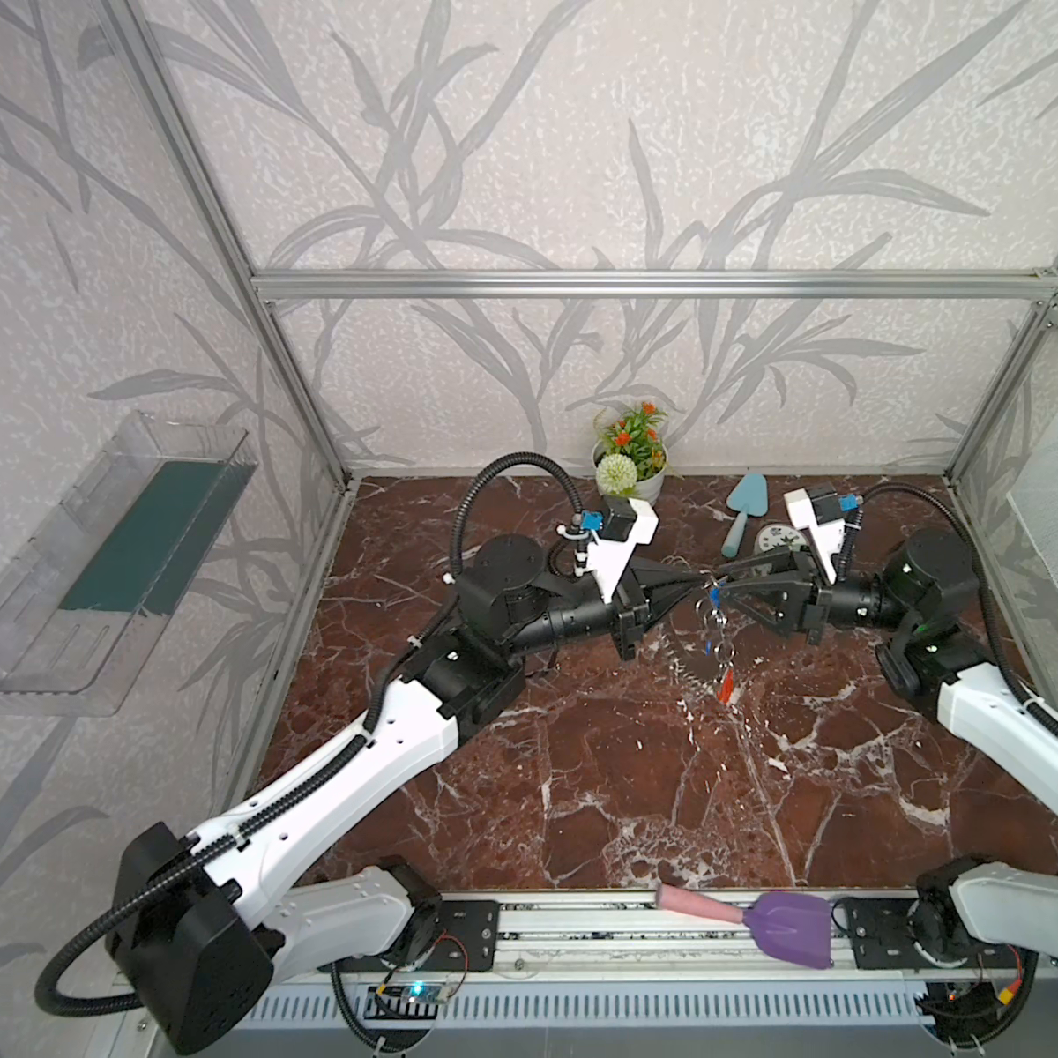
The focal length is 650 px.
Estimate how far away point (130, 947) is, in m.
0.425
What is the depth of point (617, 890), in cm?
78.9
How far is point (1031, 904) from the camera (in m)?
0.547
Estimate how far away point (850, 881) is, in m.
0.793
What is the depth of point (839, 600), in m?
0.634
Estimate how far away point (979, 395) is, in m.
1.159
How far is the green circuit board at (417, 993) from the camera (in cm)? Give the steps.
Edge pixels: (384, 993), (450, 993)
True size: about 7.5 cm
Apparent size = 450 - 384 = 66 px
Depth = focal length * true size / apparent size = 650 * 7.5 / 66 = 73.9 cm
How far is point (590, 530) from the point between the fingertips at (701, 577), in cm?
13.7
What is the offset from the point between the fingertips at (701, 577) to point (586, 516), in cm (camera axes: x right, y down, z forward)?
-10.7, -5.8, -9.0
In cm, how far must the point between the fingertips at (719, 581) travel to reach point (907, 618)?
17.9
